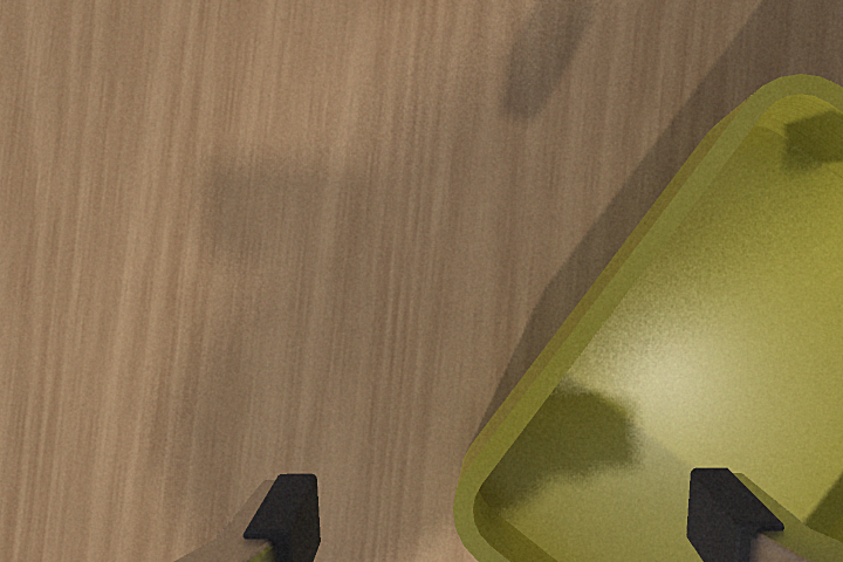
Compute the distance between the fingertips and the tray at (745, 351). Answer in centimetres.
=> Around 9.2 cm to the tray.
Sideways distance, fingertips to the surface at (292, 43) (centimetres)?
=> 6.2 cm to the left.
Where is the surface at (163, 49) vertically relative to where my hand is pointing, in the wrist camera image (centimetres)?
=> You need 10.9 cm up.
Along the direction of approach, how far does the surface at (292, 43) lie ahead of the tips (centimetres)?
=> 8.7 cm along the approach axis.
What's the along-axis gap between the gripper tips and the surface at (163, 49) (centimetres)?
=> The surface at (163, 49): 9.1 cm.
by how far is the surface at (292, 43) above or below the gripper axis in the wrist cam image
Answer in centimetres.
=> Target offset 10.9 cm up.
